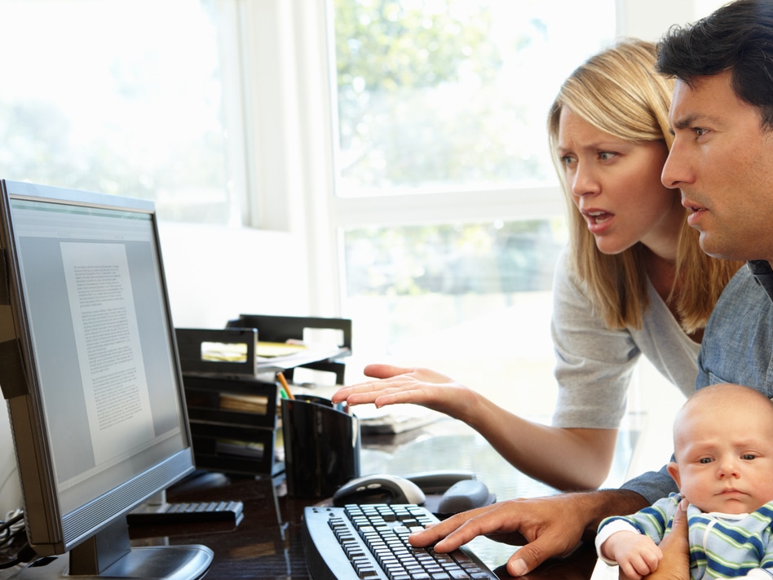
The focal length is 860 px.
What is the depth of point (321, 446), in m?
1.579
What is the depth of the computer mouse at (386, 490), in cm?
143.4
